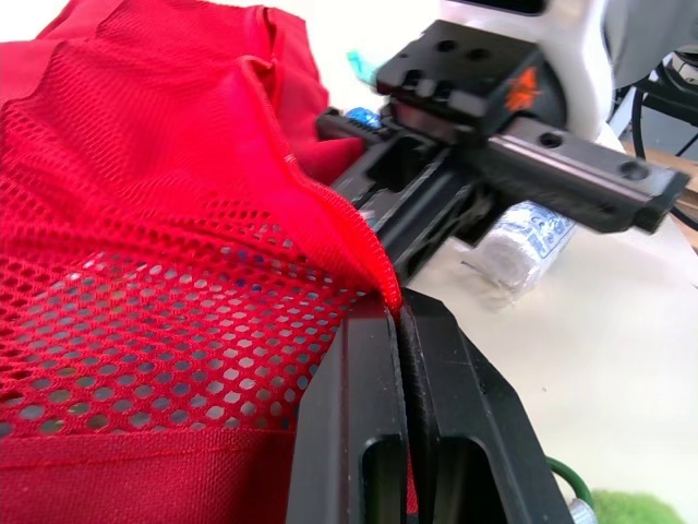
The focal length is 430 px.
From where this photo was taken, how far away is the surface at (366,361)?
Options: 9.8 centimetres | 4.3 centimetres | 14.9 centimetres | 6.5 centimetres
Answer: 6.5 centimetres
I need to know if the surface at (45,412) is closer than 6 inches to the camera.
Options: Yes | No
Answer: Yes
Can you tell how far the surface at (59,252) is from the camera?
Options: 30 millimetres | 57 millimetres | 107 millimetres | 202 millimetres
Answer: 107 millimetres
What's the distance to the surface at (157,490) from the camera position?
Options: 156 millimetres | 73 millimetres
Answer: 73 millimetres
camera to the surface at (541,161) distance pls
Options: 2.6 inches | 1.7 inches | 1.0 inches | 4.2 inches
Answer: 4.2 inches
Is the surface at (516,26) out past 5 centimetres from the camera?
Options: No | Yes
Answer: Yes
